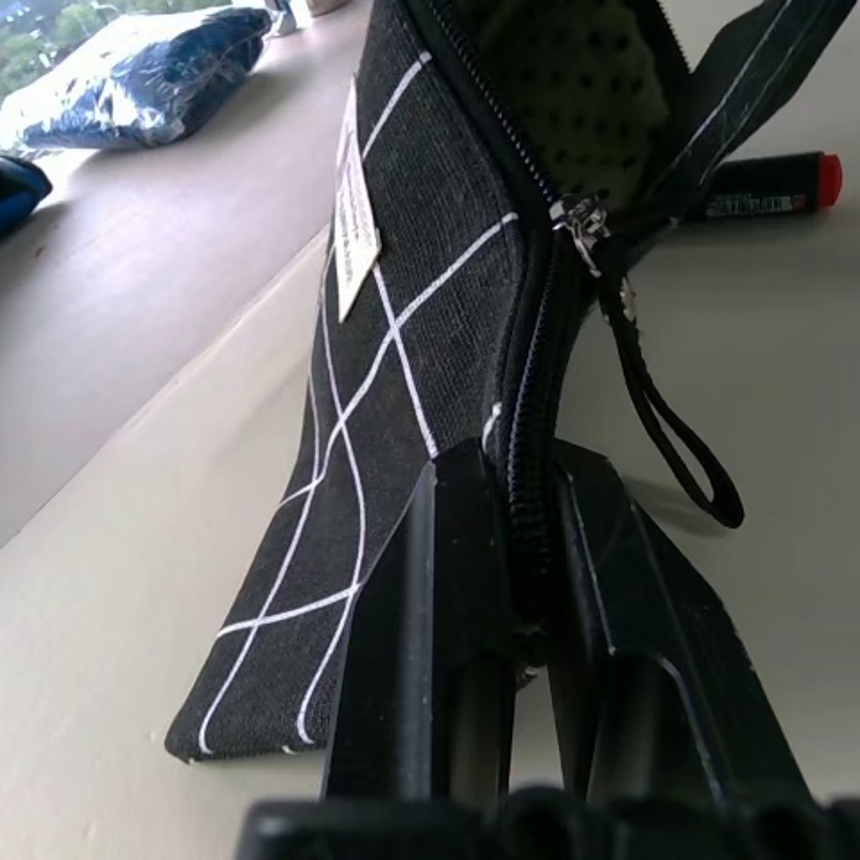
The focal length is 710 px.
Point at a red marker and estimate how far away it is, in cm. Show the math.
Location: (787, 183)
Opposite edges: (760, 159), (765, 216)
Span in the image = sqrt((765 - 760)^2 + (216 - 159)^2) = 57 px
True span ≈ 1.6 cm
Distance from the camera = focal length * true span / span in the image = 710 * 1.6 / 57 = 19.9 cm
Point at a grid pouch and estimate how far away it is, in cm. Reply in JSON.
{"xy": [490, 242], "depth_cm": 10.2}
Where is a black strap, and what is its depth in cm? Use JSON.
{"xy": [649, 402], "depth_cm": 17.5}
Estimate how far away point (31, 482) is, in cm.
23.1
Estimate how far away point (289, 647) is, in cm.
14.4
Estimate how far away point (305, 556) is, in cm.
15.9
